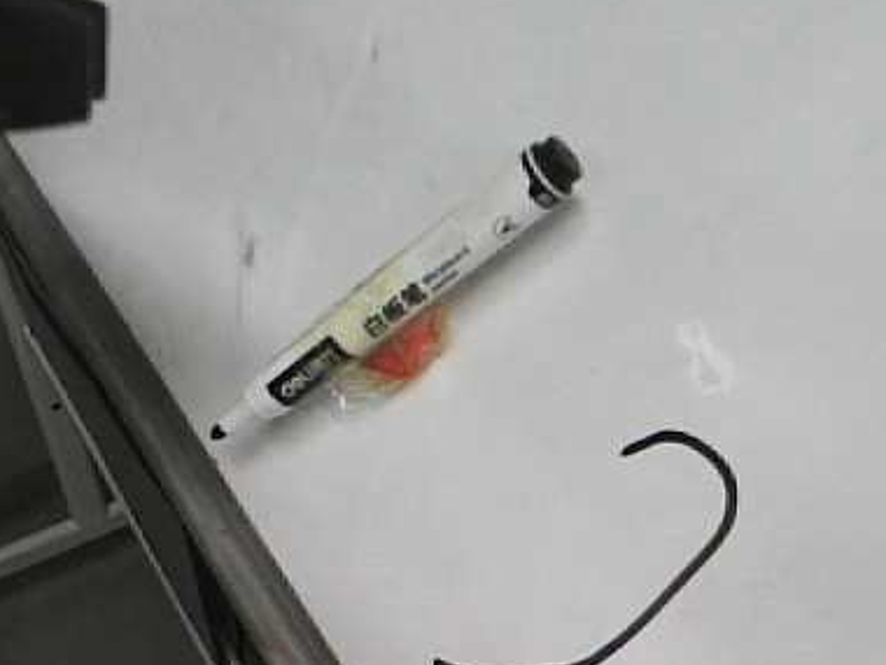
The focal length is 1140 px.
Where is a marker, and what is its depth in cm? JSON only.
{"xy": [530, 187], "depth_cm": 27.8}
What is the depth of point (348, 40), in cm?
36.0
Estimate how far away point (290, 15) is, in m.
0.380
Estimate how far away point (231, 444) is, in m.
0.365
